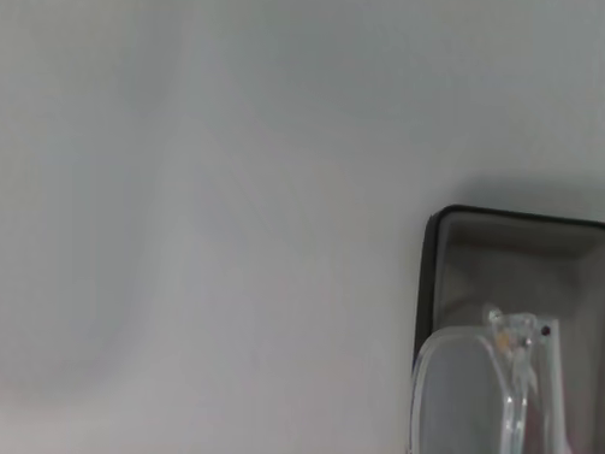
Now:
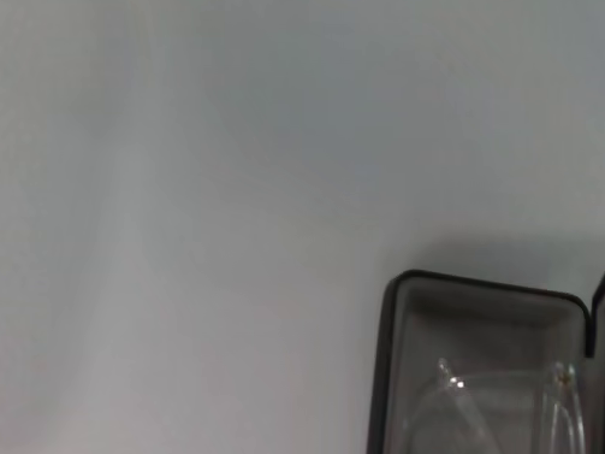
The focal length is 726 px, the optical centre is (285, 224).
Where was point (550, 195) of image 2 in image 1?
[582, 131]
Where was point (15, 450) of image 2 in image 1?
[88, 381]
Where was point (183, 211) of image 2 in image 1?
[231, 157]
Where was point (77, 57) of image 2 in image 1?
[124, 12]
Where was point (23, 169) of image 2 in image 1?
[80, 122]
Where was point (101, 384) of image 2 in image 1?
[163, 320]
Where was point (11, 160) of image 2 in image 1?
[68, 114]
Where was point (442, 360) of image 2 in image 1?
[480, 290]
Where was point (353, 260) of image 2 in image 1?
[393, 199]
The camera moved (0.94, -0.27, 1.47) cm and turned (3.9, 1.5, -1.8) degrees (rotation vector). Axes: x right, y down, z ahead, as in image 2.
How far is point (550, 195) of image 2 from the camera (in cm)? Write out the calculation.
In image 1: (582, 131)
Lens distortion: small
Without the rotation = (582, 131) rotated by (-3.9, -1.5, 1.8) degrees = (560, 190)
Parallax in x = 560 - 550 = 10 px
Pixels from centre = 560 - 285 = 275 px
Depth = (focal length * move right - pixels from centre * move ahead) / parallax = (726 * 0.94 - 275 * 1.47) / 10 = (682.44 - 404.25) / 10 = 278.19 / 10 = 27.8 cm
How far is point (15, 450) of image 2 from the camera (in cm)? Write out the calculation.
In image 1: (88, 381)
Lens distortion: small
Without the rotation = (88, 381) rotated by (-3.9, -1.5, 1.8) degrees = (58, 428)
Parallax in x = 58 - 15 = 43 px
Pixels from centre = 58 - 285 = -227 px
Depth = (focal length * move right - pixels from centre * move ahead) / parallax = (726 * 0.94 - (-227) * 1.47) / 43 = (682.44 - (-333.69)) / 43 = 1016.13 / 43 = 23.6 cm
